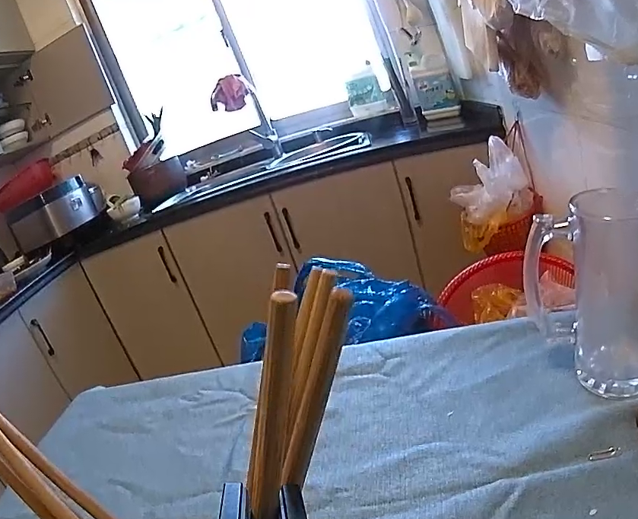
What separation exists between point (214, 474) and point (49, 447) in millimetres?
258

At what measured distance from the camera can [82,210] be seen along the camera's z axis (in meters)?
1.528

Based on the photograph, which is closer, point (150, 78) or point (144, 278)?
point (144, 278)

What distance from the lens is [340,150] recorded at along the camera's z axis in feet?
4.559

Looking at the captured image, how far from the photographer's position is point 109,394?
21.15 inches

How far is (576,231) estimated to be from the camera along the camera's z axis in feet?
1.035

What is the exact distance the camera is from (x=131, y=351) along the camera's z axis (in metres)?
1.612

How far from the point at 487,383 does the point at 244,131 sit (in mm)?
1725

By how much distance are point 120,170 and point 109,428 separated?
5.505 feet

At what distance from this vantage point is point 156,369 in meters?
1.633

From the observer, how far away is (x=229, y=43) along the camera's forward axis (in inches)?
70.17

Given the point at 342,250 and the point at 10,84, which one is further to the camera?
the point at 10,84

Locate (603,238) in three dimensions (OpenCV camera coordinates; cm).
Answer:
(20.2, -2.7, 29.0)

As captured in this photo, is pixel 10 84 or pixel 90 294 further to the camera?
pixel 10 84

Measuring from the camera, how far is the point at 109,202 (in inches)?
74.40

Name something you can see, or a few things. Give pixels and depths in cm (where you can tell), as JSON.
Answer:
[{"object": "glass mug", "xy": [617, 292]}, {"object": "cloth-covered table", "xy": [453, 460], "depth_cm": 30.8}]

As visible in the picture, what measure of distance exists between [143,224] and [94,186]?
0.540 m

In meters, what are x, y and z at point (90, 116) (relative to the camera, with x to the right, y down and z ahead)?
(-0.961, -0.686, 1.830)
